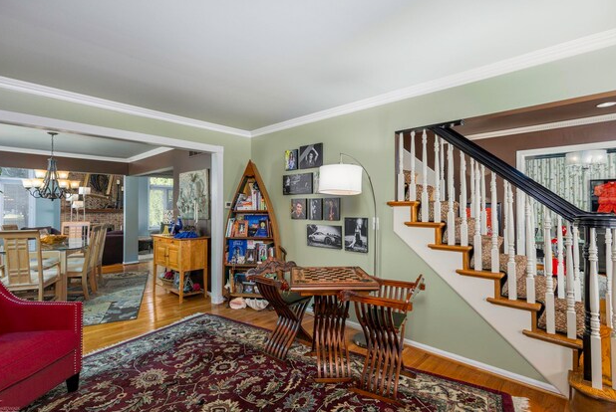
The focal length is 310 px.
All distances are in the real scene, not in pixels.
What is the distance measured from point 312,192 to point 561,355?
2653 millimetres

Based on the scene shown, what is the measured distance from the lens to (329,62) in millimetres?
2438

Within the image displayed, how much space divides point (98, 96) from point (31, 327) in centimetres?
221

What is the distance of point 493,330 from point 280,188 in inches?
111

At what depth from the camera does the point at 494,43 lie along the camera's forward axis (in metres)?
2.15

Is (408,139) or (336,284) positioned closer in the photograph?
(336,284)

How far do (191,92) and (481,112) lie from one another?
8.66ft

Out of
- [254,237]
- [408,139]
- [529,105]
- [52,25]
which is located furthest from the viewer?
[254,237]

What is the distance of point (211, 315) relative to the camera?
12.1ft

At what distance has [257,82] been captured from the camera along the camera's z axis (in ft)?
9.19

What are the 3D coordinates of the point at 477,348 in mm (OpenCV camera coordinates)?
(1398, 1178, 2567)

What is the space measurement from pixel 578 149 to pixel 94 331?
5.83 m

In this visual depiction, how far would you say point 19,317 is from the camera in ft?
7.13

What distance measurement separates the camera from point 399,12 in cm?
182

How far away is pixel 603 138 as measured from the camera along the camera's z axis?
3547 mm

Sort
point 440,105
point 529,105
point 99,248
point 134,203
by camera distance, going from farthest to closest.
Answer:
point 134,203
point 99,248
point 440,105
point 529,105

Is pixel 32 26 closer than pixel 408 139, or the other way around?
pixel 32 26

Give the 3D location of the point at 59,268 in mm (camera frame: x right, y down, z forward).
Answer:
(-3277, 820, 4043)

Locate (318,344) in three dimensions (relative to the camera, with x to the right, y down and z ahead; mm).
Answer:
(81, 1087, 2424)

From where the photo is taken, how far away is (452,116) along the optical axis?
271cm

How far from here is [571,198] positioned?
4696mm

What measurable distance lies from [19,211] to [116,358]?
694 centimetres

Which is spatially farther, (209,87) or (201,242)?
(201,242)
